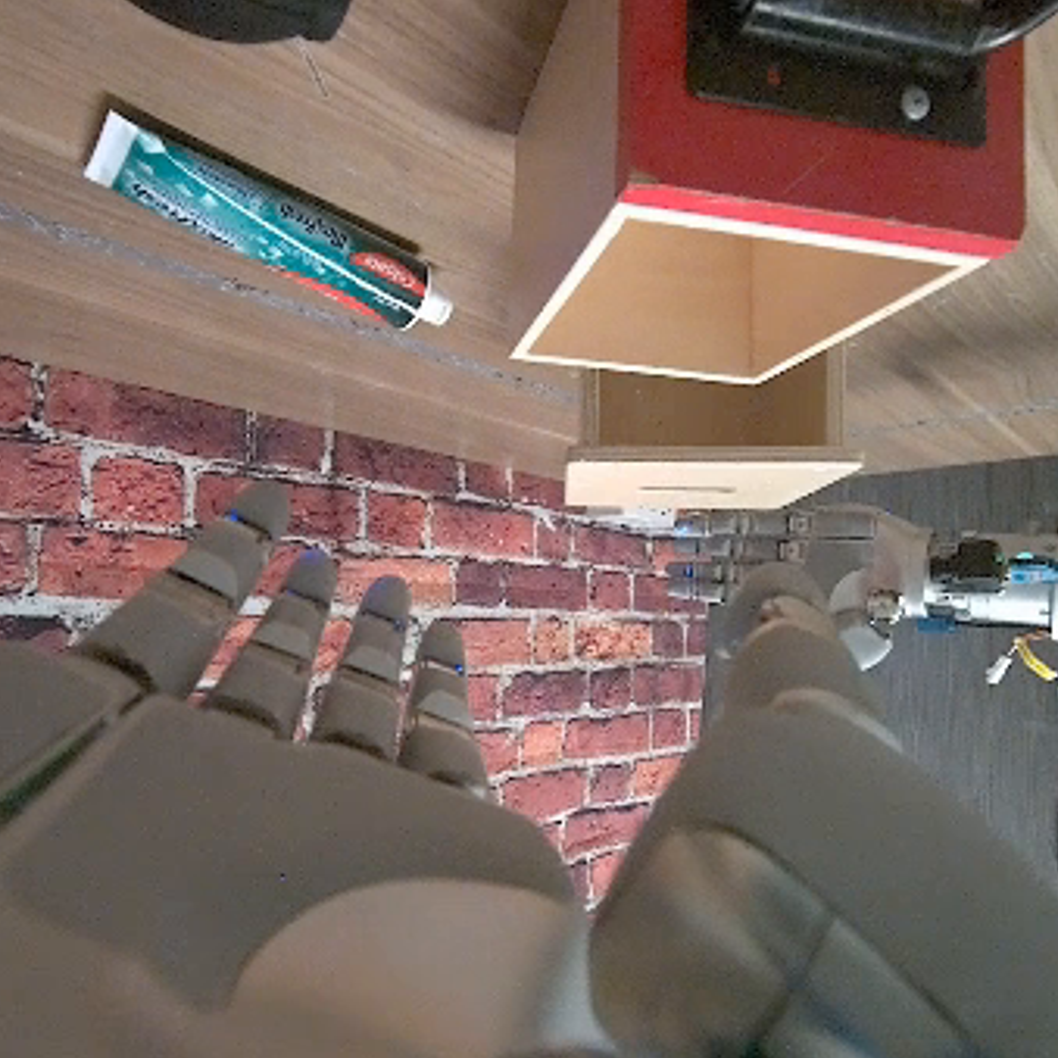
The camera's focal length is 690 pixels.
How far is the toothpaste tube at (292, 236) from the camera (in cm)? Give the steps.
Physical size ≈ 18.1 cm
Edges: (99, 141), (449, 313)
Apparent size = √((449 - 99)² + (313 - 141)²) = 390 px
Distance = focal length · physical size / apparent size = 690 · 18.1 / 390 = 32.0 cm
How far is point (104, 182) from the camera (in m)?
0.32
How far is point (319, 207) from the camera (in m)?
0.34
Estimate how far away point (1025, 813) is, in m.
1.71
